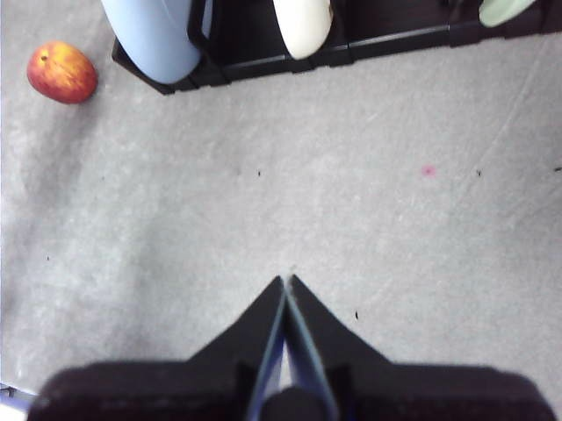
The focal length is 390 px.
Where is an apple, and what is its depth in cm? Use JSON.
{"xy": [61, 73], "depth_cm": 48.0}
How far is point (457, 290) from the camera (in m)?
0.304
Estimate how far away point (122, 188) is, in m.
0.472
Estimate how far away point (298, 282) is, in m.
0.122
